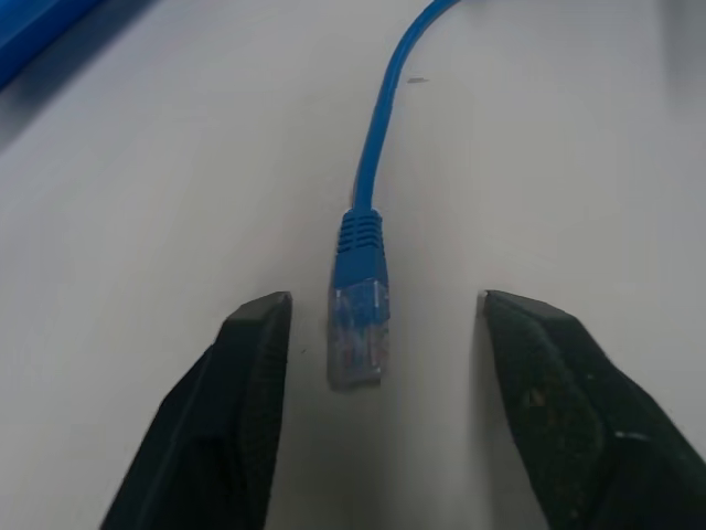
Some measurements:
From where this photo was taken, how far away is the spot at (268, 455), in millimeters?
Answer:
I'd say 81 mm.
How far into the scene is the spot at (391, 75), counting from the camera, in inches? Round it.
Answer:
Somewhere near 5 in.
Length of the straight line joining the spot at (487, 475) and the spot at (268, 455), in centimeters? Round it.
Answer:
Straight line: 4 cm.
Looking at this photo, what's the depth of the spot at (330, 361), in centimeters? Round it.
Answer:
10 cm or so.
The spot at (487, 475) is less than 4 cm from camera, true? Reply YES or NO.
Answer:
NO
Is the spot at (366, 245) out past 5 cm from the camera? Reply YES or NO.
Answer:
YES
